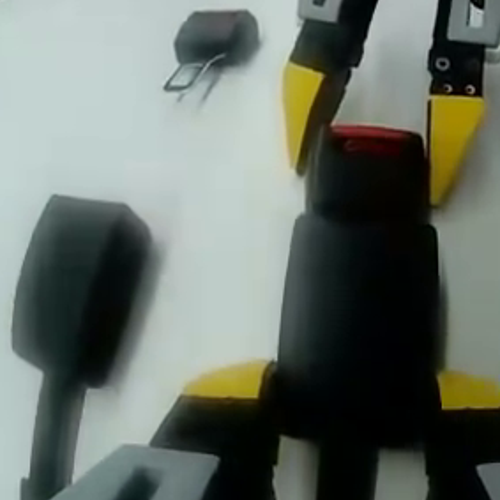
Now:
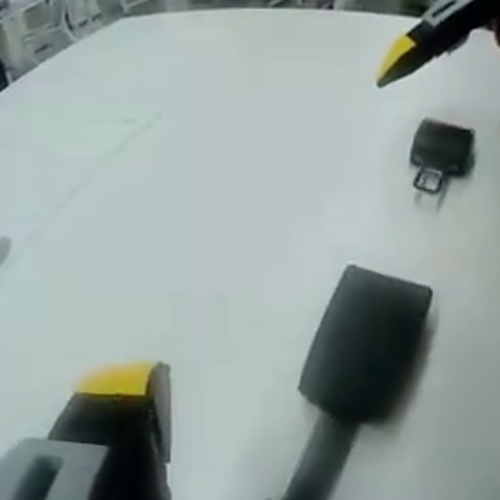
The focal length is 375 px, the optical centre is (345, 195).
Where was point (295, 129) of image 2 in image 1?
[81, 65]
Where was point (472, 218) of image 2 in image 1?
[242, 108]
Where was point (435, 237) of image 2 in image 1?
[189, 140]
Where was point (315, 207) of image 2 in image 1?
[75, 140]
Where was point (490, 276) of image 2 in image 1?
[250, 174]
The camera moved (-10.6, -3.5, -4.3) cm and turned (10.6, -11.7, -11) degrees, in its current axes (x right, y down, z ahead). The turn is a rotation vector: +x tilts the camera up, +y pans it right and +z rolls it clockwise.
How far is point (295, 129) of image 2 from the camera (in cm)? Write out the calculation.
In image 1: (81, 65)
Lens distortion: too large to triangulate
Depth by eye: about 36.2 cm
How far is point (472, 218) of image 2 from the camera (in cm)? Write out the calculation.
In image 1: (242, 108)
Lens distortion: too large to triangulate
Depth by eye: about 27.3 cm
